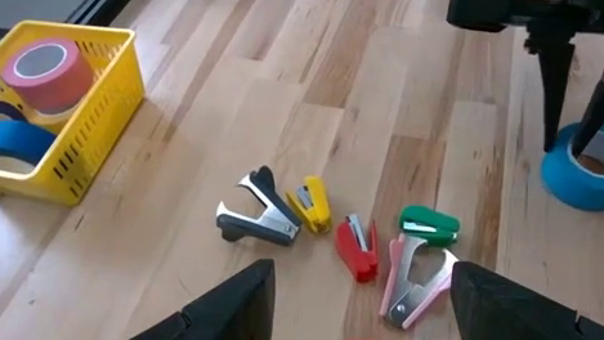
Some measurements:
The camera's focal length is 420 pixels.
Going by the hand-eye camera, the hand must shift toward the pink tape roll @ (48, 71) up.
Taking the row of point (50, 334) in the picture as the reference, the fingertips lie above it.
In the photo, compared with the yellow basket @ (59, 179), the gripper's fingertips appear lower.
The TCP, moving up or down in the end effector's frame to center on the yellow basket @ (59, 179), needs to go 2.1 cm down.
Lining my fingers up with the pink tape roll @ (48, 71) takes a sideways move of 23.1 cm to the left.
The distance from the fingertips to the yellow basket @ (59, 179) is 27.2 cm.
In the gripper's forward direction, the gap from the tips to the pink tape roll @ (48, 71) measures 24.8 cm.
